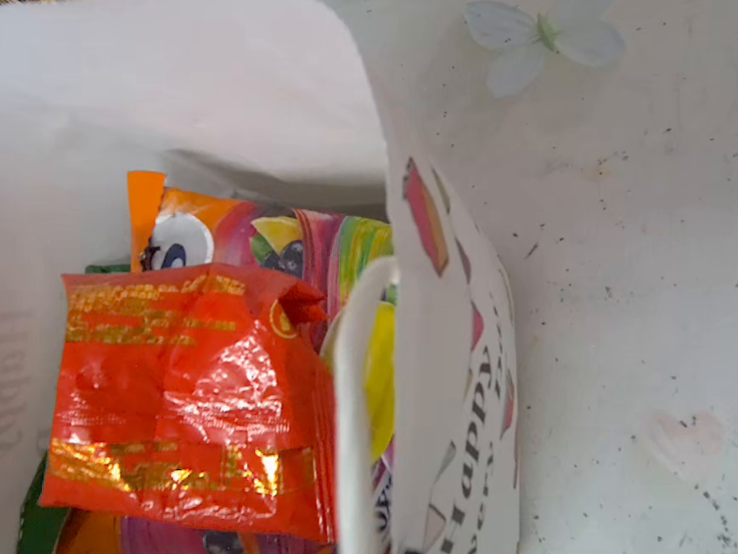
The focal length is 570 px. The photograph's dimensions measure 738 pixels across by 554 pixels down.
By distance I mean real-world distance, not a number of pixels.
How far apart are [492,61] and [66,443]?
1.091 feet

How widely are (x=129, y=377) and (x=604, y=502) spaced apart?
0.777 ft

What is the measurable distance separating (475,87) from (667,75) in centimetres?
12.0

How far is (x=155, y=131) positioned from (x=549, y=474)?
0.25 m

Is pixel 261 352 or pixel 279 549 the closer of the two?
pixel 261 352

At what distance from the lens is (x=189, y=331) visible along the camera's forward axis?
0.550 feet

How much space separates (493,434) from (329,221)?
8.7 cm

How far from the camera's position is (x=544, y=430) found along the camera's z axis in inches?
12.22

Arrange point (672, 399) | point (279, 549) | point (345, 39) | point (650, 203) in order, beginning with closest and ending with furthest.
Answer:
point (345, 39)
point (279, 549)
point (672, 399)
point (650, 203)

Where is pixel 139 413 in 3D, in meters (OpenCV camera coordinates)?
(-0.065, 0.036, 0.169)

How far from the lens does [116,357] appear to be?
0.17 metres

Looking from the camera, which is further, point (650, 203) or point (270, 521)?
point (650, 203)

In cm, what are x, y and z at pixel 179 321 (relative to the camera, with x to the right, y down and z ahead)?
(-5.5, 1.2, 16.9)

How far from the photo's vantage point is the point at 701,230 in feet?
0.98

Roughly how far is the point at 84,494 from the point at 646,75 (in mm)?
347

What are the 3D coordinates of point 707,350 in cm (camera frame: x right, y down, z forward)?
(17.3, 3.5, 28.5)

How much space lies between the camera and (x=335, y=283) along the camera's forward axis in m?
0.19

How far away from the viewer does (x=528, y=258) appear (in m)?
0.34

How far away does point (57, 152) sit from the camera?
0.665 ft

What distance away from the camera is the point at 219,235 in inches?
7.88

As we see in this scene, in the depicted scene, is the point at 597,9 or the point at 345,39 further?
the point at 597,9

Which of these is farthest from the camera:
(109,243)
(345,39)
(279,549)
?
(109,243)

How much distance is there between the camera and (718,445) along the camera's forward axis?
273 mm
